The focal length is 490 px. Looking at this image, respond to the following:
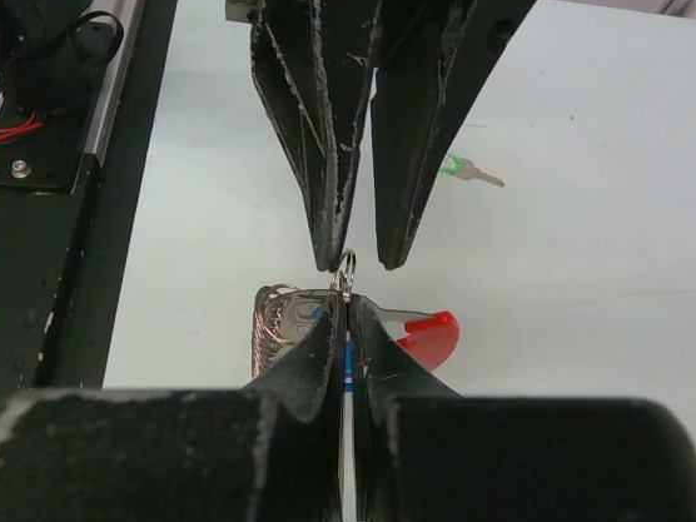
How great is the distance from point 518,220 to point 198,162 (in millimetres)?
296

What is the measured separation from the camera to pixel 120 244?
0.386m

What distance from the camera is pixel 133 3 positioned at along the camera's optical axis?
1.661 feet

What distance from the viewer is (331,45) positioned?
0.125 meters

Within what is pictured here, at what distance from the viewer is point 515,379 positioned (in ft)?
1.249

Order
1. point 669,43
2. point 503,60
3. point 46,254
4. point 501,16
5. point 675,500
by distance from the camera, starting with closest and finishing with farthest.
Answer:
point 675,500 < point 501,16 < point 46,254 < point 503,60 < point 669,43

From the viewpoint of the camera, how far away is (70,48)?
387mm

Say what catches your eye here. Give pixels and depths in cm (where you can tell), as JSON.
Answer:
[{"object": "green key", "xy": [463, 169], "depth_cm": 47.1}, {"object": "keyring", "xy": [282, 324]}]

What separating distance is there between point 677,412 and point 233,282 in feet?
1.213

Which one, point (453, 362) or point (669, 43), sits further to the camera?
point (669, 43)

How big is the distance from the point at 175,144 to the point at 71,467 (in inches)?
17.34

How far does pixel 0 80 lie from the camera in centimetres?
38.2

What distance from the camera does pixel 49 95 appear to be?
395mm

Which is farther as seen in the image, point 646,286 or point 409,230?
point 646,286

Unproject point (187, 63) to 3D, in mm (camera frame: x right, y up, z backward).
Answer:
(-160, 197, -482)

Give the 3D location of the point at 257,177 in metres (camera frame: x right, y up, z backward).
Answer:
(-0.080, 0.074, -0.431)

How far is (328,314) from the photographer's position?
0.125 meters

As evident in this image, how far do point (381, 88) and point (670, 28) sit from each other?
2.237 ft
